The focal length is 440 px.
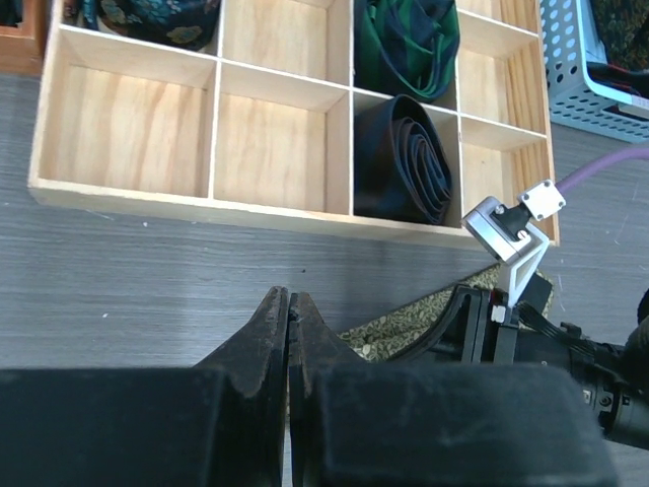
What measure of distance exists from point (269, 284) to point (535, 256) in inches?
7.59

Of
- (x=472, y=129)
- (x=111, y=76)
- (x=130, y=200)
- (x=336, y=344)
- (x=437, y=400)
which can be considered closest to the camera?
(x=437, y=400)

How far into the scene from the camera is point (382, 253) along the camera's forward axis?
0.403 metres

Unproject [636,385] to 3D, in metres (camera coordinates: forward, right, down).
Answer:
(0.234, 0.160, 0.073)

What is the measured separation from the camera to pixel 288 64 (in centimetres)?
39.3

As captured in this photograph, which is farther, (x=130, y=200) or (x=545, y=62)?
(x=545, y=62)

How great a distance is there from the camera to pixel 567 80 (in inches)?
17.60

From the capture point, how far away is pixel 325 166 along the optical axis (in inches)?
15.32

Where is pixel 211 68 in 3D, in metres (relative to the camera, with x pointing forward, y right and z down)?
(0.324, -0.085, -0.131)

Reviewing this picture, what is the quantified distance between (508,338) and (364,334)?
14.7 cm

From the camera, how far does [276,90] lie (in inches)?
14.13

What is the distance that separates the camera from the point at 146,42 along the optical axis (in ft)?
0.973

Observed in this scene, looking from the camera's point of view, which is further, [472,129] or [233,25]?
[472,129]

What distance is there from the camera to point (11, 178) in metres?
0.290

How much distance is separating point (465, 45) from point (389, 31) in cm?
15.1

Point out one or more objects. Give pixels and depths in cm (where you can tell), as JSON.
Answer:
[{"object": "dark blue coiled tie", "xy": [402, 167]}, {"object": "wooden divider tray", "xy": [168, 197], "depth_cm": 28.5}, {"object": "green tie", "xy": [407, 41]}, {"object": "blue basket", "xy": [575, 72], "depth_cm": 44.0}]

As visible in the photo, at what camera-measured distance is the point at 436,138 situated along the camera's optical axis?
37.0 cm

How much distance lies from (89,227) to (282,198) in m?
0.150
